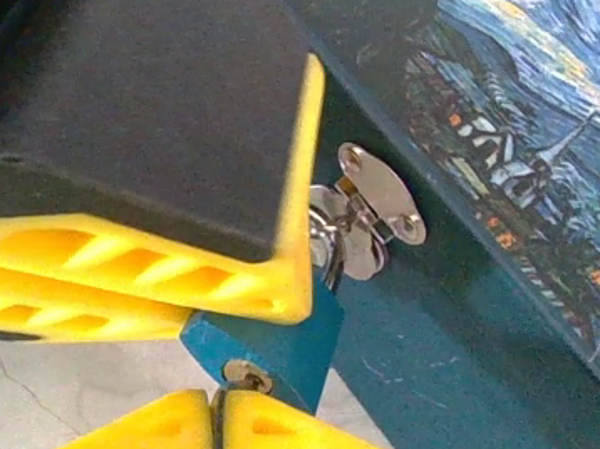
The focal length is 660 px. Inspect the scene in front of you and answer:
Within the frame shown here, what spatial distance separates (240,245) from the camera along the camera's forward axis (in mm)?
77

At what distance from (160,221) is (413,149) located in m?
0.063

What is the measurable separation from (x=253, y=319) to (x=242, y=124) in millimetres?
38

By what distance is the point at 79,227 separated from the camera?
68 mm

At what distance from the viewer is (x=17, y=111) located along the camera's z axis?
0.183ft

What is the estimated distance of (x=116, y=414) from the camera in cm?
15.2

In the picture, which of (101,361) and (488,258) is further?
(101,361)

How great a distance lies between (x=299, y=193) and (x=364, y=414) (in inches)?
4.19

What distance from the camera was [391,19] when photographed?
0.132 meters

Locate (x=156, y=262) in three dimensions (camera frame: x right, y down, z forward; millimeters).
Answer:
(-18, 5, 82)

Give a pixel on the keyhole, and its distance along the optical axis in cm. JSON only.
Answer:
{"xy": [248, 374], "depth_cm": 10.3}

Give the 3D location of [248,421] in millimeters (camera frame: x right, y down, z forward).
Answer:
(-6, 24, 83)

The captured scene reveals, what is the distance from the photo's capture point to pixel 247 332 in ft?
0.336

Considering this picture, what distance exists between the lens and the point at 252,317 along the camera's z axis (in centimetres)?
10.2

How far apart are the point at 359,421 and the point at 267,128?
11.5cm

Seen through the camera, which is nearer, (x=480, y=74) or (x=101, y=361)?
(x=480, y=74)

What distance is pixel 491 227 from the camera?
4.64 inches

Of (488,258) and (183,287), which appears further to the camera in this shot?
(488,258)
